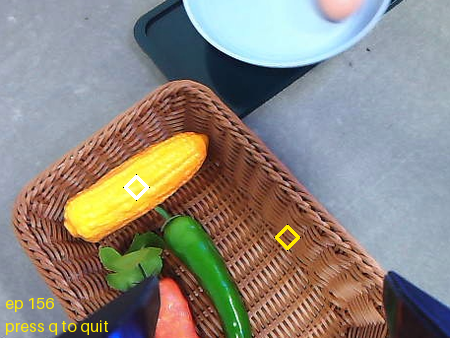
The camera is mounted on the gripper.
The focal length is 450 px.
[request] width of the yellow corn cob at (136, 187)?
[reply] About 46 millimetres.
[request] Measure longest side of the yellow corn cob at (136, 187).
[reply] 137 millimetres end to end.
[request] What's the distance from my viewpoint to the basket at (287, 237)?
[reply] It's roughly 383 millimetres from the lens.
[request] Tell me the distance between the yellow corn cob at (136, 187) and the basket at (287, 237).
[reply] Roughly 133 millimetres in a straight line.
